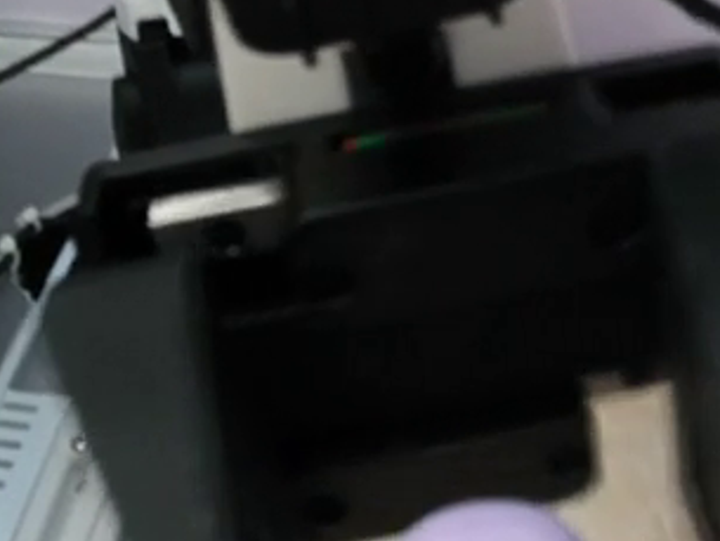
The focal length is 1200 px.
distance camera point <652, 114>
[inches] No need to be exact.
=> 6
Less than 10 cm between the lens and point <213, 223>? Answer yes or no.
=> no
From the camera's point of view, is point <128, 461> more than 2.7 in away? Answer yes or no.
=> yes
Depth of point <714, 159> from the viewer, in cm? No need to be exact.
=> 15
